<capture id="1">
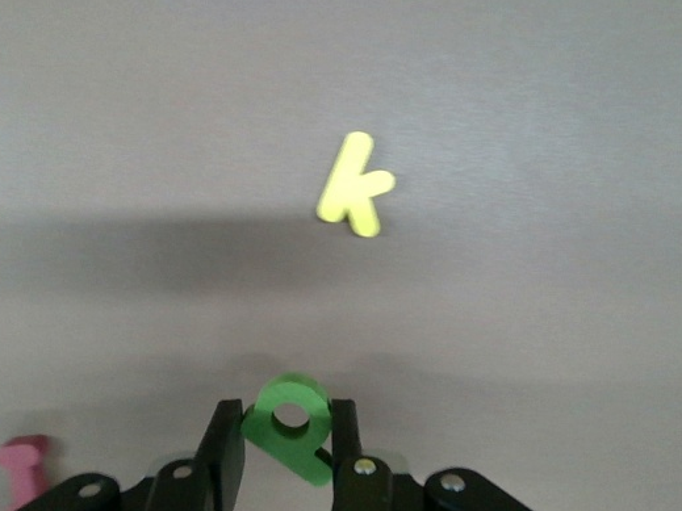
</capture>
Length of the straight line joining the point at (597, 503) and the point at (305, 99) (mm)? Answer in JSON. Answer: {"estimate_mm": 188}
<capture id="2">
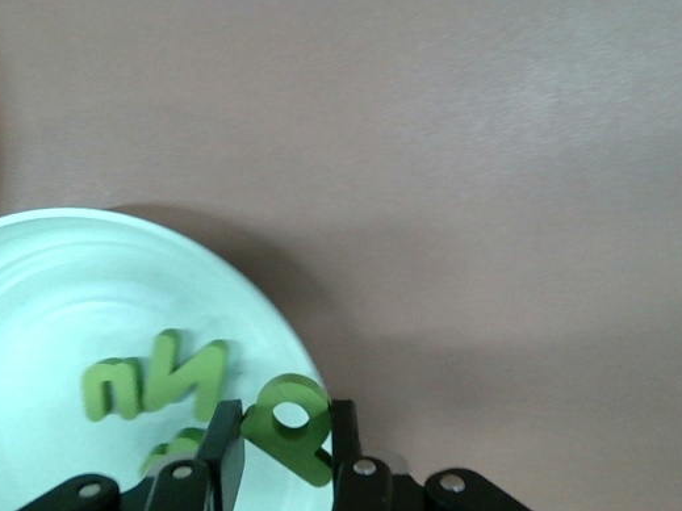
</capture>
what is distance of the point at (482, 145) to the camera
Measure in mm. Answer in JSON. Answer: {"estimate_mm": 194}
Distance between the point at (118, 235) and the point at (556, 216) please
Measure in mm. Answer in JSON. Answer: {"estimate_mm": 167}
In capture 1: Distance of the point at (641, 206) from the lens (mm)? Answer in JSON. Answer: {"estimate_mm": 187}
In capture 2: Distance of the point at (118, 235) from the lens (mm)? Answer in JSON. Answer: {"estimate_mm": 190}
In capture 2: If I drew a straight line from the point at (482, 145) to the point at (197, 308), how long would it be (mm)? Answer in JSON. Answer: {"estimate_mm": 129}
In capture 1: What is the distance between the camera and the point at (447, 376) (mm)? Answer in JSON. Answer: {"estimate_mm": 194}
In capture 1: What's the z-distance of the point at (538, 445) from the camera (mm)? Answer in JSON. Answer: {"estimate_mm": 197}
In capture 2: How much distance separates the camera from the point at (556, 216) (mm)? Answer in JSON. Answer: {"estimate_mm": 195}
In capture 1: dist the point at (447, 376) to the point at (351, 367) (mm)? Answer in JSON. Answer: {"estimate_mm": 36}
